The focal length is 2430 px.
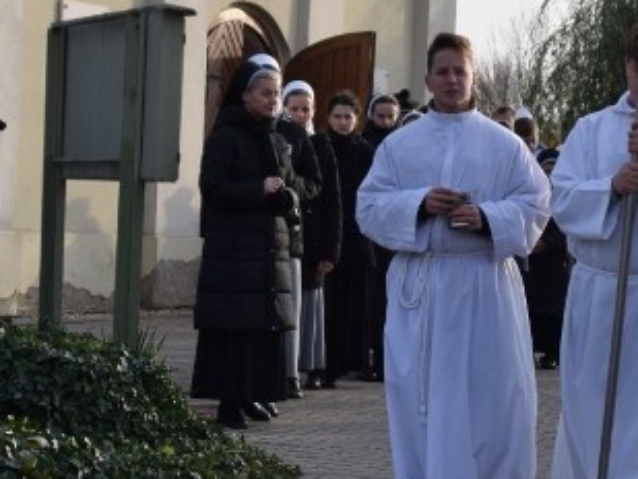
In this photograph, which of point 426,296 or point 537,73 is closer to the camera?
point 426,296

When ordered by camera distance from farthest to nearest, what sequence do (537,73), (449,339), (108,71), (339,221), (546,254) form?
(537,73) → (546,254) → (339,221) → (108,71) → (449,339)

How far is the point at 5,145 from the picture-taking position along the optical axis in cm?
2061

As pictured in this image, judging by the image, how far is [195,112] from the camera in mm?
24020

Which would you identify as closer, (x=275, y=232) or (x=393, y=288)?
(x=393, y=288)

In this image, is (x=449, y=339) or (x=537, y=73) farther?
(x=537, y=73)

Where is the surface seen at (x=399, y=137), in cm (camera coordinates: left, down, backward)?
(-34, -43, -1025)

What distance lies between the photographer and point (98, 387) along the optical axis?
39.1ft

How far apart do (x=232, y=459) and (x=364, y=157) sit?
218 inches

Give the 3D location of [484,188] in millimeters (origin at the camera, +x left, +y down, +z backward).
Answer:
(-686, -210, -10091)

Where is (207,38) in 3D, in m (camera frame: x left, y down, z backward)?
(1.13, -2.04, -24.77)

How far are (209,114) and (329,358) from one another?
8.44 m

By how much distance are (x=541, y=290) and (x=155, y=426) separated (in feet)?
26.0

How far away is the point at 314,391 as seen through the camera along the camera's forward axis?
54.7 ft

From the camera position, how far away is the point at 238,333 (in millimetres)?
13634

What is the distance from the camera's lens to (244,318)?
13551 millimetres

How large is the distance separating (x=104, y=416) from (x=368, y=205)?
230 centimetres

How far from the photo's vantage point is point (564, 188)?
983 centimetres

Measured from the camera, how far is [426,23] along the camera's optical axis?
30.4 m

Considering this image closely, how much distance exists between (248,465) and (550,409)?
16.1 ft

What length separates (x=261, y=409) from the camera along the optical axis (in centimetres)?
1428

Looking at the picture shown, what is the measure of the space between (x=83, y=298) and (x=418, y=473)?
12.6m

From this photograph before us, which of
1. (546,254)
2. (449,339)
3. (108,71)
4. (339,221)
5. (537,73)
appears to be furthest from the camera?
(537,73)
